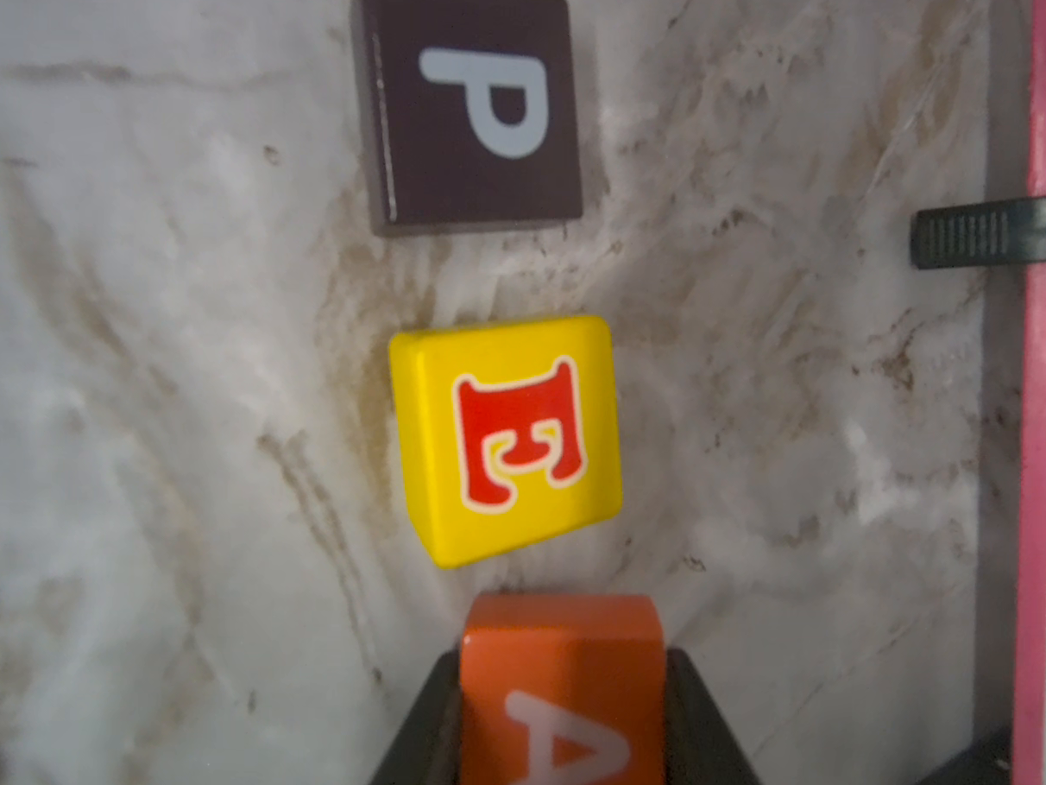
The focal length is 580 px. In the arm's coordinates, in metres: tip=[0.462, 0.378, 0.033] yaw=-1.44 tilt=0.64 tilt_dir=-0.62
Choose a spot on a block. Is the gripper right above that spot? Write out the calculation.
Block: pixel (564, 743)
Where the gripper would land: (567, 683)
Gap right in the picture ≈ -0.005 m
Gap up in the picture ≈ -0.002 m
Picture right, in the arm's axes = (cos(yaw), sin(yaw)) = (cos(-1.44), sin(-1.44)) = (0.130, -0.991)
Picture up, in the arm's axes = (-sin(yaw), cos(yaw)) = (0.991, 0.130)
Move = gap right × picture right + gap up × picture up = -0.005 × (0.130, -0.991) + (-0.002) × (0.991, 0.130) = (-0.003, 0.005) m
Goal = tip + move = (0.462, 0.378) + (-0.003, 0.005) = (0.459, 0.383) m
Length of the move = √((-0.003)² + 0.005²) = 0.006 m
Lined up (within 0.02 m)? 0.006 < 0.02, so yes
